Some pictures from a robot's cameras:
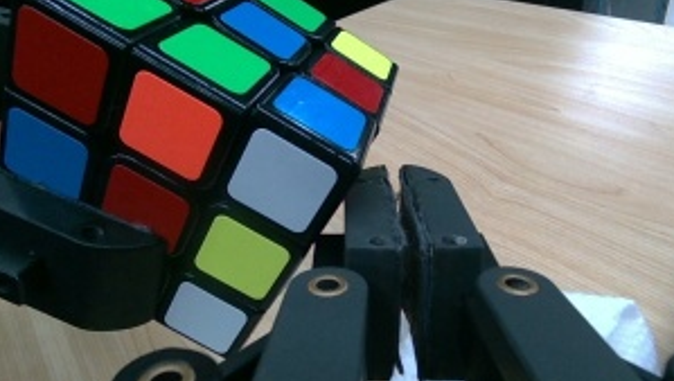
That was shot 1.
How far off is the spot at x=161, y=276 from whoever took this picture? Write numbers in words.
Ninety-five millimetres

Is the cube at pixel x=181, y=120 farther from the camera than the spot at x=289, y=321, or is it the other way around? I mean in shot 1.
The cube at pixel x=181, y=120

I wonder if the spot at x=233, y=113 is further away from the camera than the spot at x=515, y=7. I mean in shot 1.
Nope

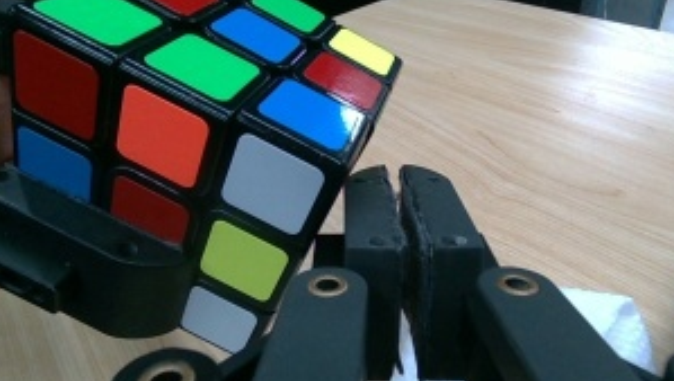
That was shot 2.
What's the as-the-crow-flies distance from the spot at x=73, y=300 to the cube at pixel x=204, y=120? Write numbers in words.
Forty-one millimetres

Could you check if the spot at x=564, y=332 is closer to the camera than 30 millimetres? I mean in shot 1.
Nope

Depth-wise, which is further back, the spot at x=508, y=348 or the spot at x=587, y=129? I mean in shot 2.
The spot at x=587, y=129

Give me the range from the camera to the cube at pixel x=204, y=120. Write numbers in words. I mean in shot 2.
Eighty-five millimetres

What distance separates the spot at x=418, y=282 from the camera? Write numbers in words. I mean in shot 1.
Seventy-nine millimetres

